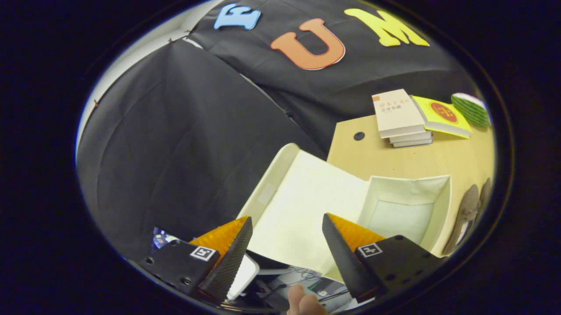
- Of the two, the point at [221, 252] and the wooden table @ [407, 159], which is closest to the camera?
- the point at [221, 252]
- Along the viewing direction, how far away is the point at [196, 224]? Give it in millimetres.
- 692 mm
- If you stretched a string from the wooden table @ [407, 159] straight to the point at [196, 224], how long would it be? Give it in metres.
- 1.129 m
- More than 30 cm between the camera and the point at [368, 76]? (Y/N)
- Y
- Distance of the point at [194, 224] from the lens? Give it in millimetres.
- 686 mm
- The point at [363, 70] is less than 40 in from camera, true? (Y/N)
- Y
